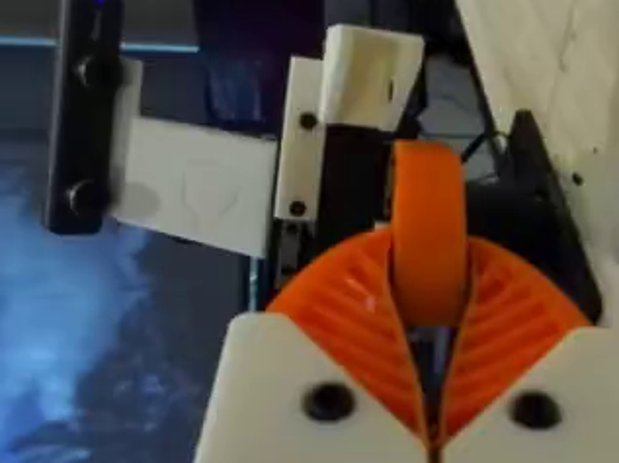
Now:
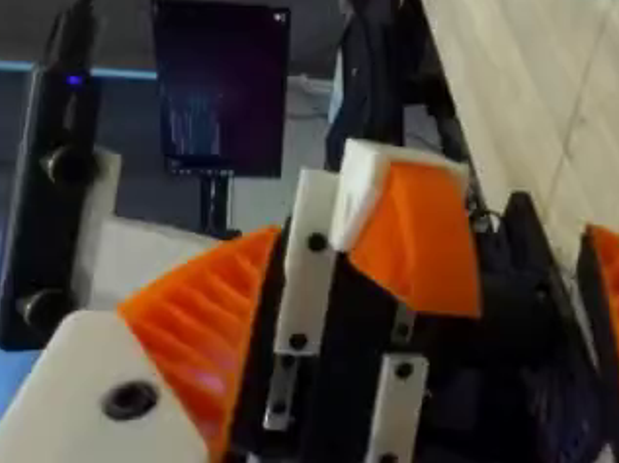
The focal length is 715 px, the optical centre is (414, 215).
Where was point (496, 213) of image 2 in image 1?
[503, 133]
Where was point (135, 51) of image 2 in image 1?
[180, 27]
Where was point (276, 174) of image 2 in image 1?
hidden
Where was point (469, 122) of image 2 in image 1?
[482, 56]
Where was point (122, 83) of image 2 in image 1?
[168, 54]
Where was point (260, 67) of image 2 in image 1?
[297, 32]
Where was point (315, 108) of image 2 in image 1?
hidden
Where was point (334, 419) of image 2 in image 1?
hidden
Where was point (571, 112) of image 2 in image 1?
[565, 30]
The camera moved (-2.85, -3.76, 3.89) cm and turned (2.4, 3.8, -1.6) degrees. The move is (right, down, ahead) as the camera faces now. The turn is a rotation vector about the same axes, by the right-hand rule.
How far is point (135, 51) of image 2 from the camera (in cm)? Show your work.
Same point in image 1: (180, 27)
Lens distortion: small
Without the rotation = (180, 27) rotated by (-2.4, -3.8, 1.6) degrees = (134, 47)
Shift in y = 47 - 51 = -4 px, too small to triangulate
Depth by eye ≈ 302.9 cm
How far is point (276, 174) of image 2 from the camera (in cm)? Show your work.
Same point in image 1: hidden, so can't triangulate
Depth by eye ≈ 230.5 cm
